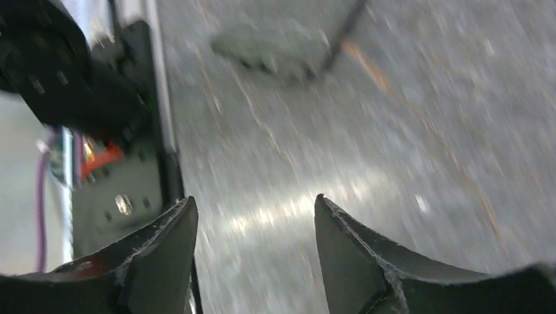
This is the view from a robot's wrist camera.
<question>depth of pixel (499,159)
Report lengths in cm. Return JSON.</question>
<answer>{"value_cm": 19.5}</answer>
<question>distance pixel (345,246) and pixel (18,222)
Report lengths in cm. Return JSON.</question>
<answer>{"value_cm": 35.4}</answer>
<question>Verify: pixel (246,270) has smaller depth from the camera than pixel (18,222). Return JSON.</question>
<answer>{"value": true}</answer>
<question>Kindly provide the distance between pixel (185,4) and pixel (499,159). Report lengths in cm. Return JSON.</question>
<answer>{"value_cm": 28.6}</answer>
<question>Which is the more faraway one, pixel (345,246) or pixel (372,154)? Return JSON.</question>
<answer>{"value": "pixel (372,154)"}</answer>
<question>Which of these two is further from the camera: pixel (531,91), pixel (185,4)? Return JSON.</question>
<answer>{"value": "pixel (185,4)"}</answer>
